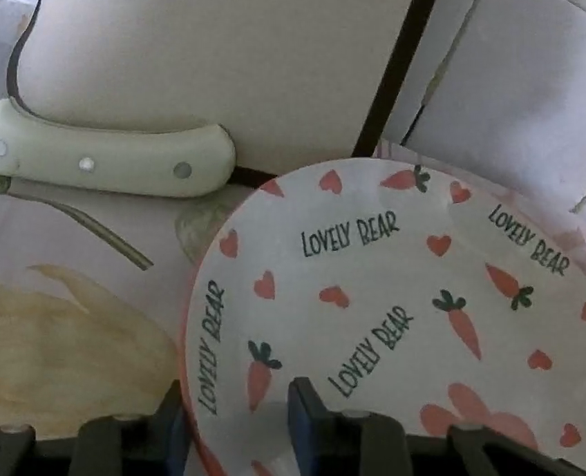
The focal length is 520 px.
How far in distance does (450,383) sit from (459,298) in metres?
0.042

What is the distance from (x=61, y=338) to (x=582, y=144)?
0.311 m

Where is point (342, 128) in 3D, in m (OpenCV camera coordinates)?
(0.022, -0.048, 0.223)

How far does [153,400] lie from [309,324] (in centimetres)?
6.3

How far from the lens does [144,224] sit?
0.202m

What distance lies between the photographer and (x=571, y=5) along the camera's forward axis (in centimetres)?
23.0

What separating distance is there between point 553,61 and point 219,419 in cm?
25.6

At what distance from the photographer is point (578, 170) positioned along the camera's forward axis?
0.306 metres

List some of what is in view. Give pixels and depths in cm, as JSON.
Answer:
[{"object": "white deep plate", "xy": [404, 319], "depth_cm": 20.5}]

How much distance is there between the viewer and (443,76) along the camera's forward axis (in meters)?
0.266

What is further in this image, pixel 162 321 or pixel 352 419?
pixel 162 321

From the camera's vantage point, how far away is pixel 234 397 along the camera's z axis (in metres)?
0.152

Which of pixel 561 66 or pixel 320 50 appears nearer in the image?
pixel 320 50

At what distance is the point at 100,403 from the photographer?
0.149 metres

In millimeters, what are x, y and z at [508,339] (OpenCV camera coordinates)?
(96, 42, 211)

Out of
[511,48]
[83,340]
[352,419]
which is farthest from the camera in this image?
[511,48]

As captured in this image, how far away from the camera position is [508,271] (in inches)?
8.97

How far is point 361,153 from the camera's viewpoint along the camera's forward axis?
0.762 feet
